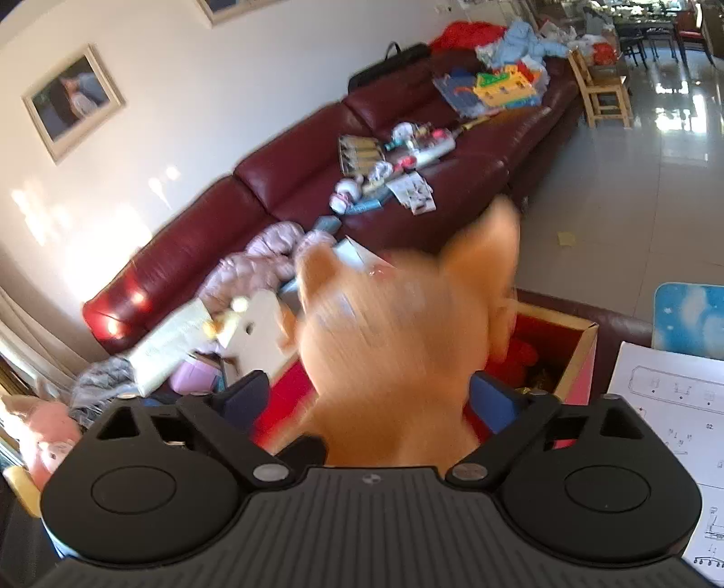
Depth estimate for the point at [299, 151], please. Report lengths in metres. Digits only. Answer: 1.49
From where this photo was taken, how far away is the point at [101, 245], in metres? Digits only. Answer: 1.23
Please tell me the depth of the point at [625, 187] as seen from the camera. Report lengths in metres. Digits only. Answer: 1.31
distance the point at [246, 137] and the point at [592, 423]
Report lengths in metres. Digits only. Answer: 1.81
Looking at this photo, what's the depth of the point at [592, 423], in metres? Digits only. Answer: 0.07
